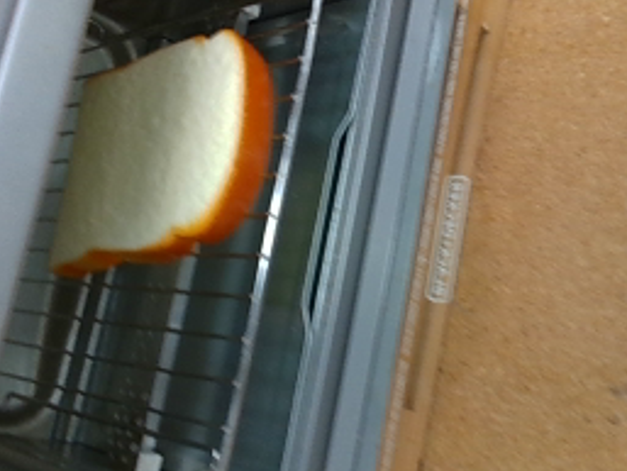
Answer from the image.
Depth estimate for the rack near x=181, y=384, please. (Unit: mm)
416 millimeters.
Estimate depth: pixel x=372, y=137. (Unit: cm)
36.2 centimeters.
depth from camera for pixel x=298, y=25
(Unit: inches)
17.3 inches.
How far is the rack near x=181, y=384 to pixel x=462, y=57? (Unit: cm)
23.0 centimeters.
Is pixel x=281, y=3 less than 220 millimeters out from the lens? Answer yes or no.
No.
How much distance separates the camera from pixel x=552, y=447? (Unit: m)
0.343 meters.
